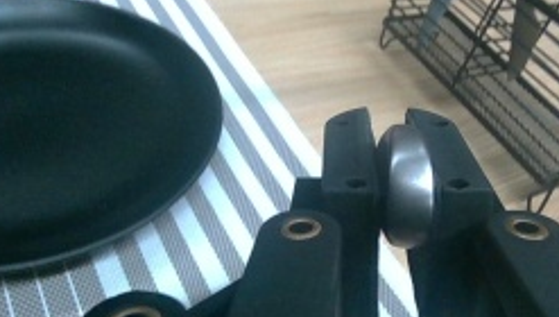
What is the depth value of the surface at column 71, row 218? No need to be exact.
26cm
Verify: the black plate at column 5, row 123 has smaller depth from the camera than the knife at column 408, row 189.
no
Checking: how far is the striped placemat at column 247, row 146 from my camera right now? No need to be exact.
33cm
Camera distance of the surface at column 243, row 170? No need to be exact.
32cm
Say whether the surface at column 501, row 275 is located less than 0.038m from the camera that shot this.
no
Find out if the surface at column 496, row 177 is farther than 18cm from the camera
yes
